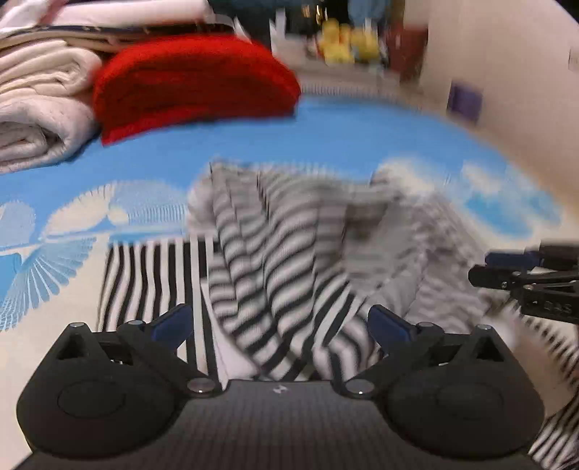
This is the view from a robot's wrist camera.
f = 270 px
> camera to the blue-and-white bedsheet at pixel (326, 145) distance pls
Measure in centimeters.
59.8 centimetres
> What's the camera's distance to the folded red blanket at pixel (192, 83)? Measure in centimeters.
54.1 centimetres
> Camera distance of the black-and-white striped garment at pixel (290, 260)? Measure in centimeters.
21.3 centimetres
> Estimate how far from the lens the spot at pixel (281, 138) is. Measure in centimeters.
60.8 centimetres
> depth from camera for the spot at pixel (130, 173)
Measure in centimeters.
44.1 centimetres
